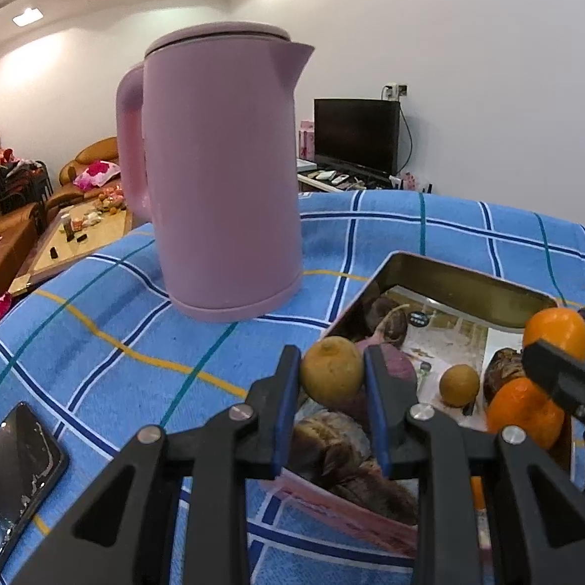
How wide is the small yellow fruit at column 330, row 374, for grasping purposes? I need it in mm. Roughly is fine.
25mm
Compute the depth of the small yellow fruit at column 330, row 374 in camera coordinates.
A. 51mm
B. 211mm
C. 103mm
C
